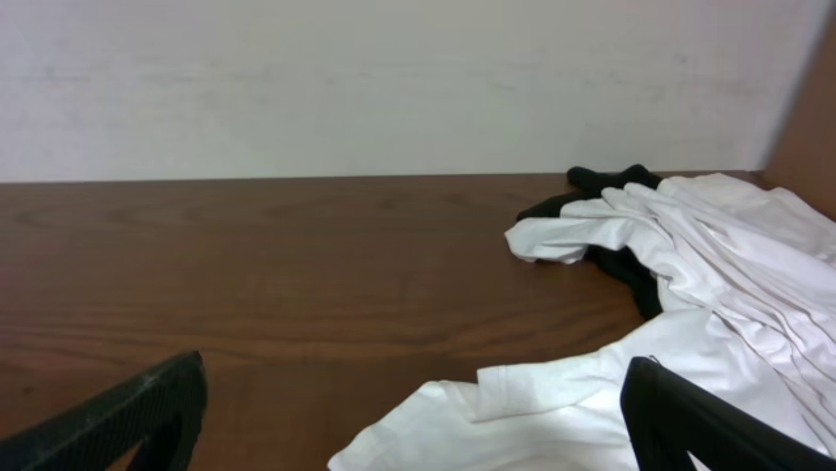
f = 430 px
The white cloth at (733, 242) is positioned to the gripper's right.
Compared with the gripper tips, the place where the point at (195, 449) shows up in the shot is lower.
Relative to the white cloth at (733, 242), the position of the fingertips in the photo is lower.
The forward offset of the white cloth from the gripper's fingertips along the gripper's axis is 264 millimetres.
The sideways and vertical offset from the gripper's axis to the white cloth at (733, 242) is 280 millimetres right and 90 millimetres down.
